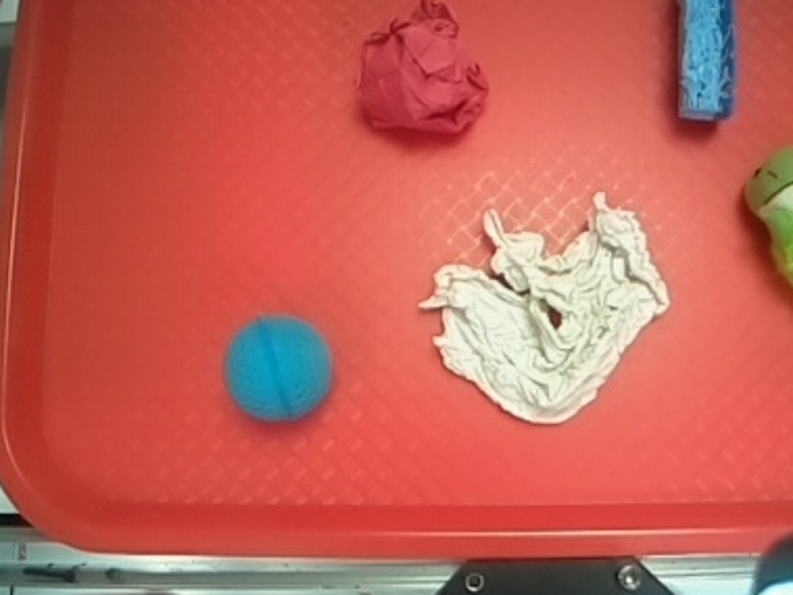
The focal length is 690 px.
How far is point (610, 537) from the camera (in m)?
0.28
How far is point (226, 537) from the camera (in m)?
0.28
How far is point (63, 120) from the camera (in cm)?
30.6
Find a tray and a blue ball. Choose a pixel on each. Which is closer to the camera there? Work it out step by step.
Tray: pixel (132, 159), depth: about 30.5 cm
Blue ball: pixel (276, 366), depth: about 27.3 cm
Depths: 27.3 < 30.5
Closer to the camera: blue ball
